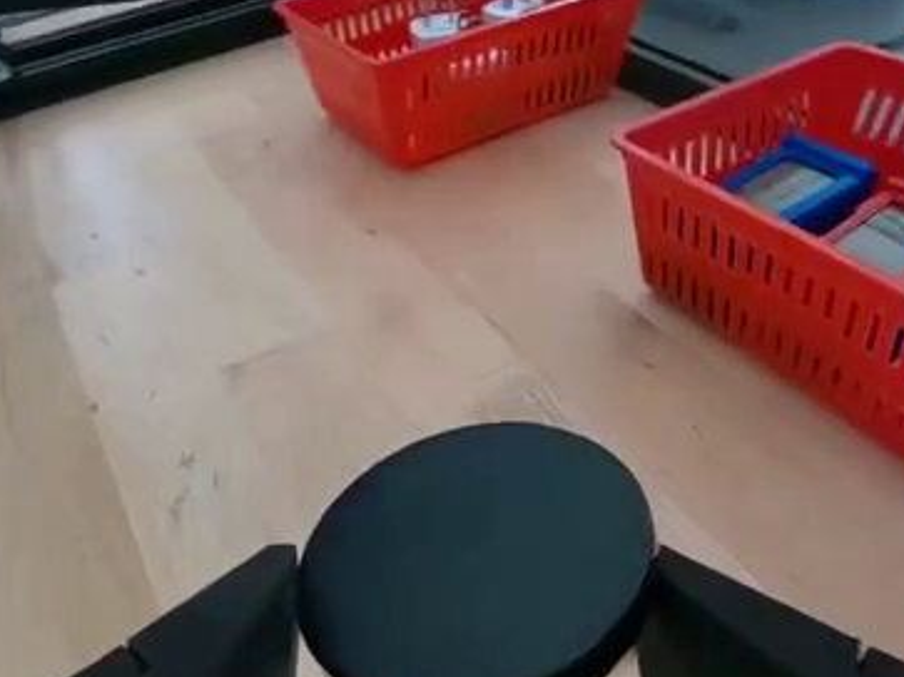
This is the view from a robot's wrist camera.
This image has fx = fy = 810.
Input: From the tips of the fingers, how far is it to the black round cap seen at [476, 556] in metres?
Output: ~0.007 metres
